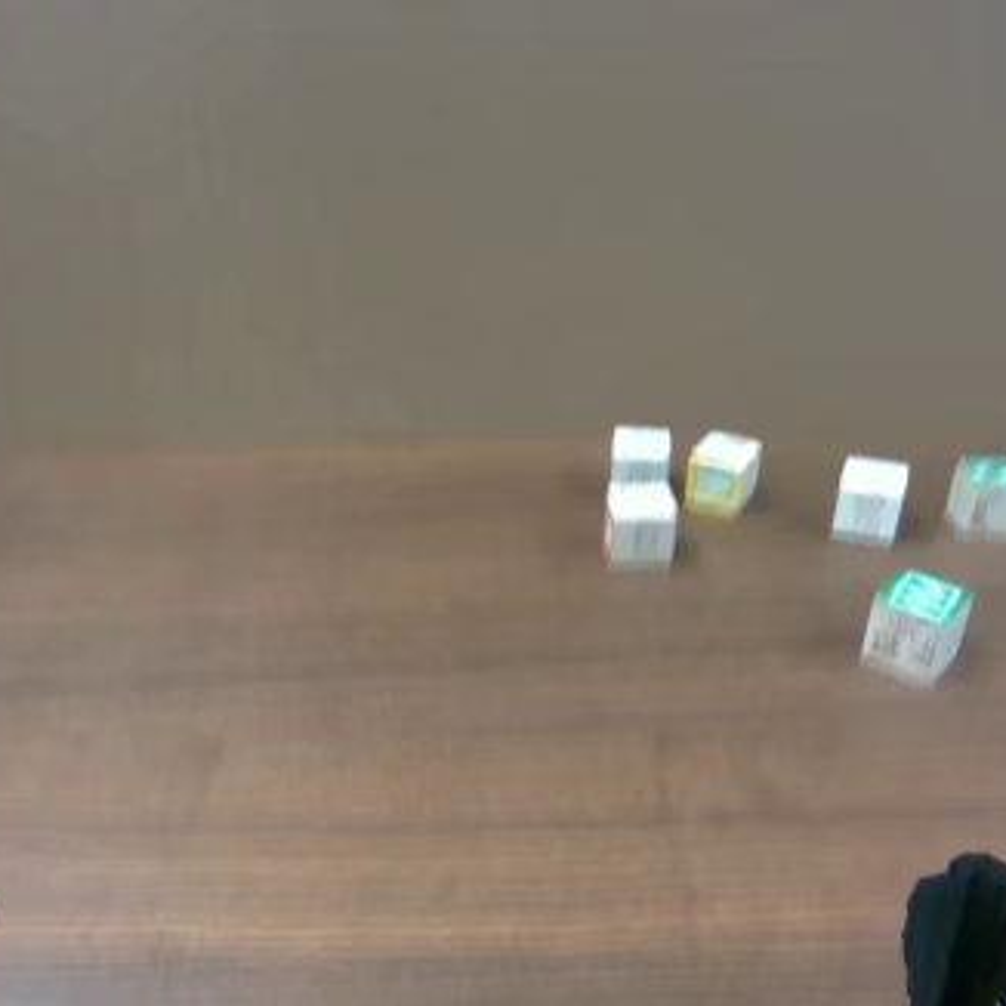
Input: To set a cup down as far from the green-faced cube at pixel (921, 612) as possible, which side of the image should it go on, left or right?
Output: left
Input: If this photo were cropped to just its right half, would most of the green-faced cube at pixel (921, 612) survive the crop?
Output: yes
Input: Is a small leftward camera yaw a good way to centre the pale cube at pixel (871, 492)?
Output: no
